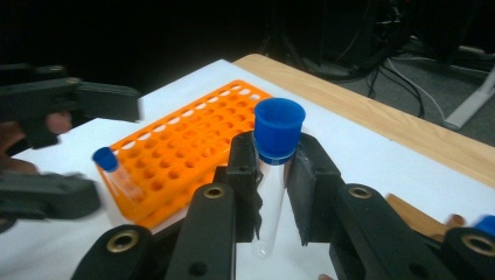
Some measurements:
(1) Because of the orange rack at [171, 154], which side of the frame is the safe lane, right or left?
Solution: right
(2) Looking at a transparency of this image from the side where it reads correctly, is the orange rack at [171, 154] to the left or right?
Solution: left
